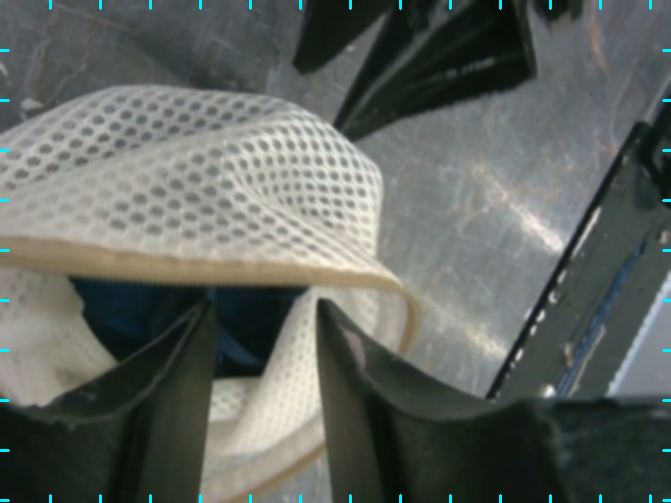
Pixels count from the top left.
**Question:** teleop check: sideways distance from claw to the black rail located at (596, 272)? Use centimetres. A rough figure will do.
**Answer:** Right 26 centimetres.

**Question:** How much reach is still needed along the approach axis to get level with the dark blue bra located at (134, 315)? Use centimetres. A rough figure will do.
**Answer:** Approx. 2 centimetres.

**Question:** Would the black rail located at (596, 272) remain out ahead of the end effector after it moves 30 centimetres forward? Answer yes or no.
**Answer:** No.

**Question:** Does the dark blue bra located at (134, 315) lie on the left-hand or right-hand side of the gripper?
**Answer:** Left.

